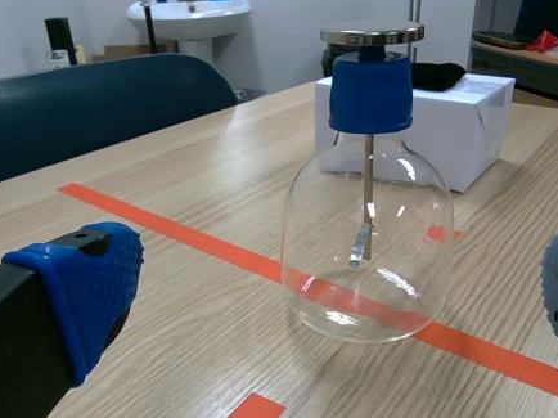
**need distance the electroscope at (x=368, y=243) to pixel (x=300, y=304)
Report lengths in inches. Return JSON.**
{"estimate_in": 2.2}

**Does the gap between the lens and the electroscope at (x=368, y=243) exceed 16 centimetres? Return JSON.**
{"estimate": true}

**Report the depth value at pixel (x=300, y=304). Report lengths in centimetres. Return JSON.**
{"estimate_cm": 26.2}

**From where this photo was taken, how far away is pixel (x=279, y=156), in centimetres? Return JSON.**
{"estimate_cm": 54.2}

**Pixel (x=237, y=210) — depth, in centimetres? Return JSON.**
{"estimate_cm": 42.5}

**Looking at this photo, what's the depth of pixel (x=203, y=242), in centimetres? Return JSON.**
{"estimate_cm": 37.7}

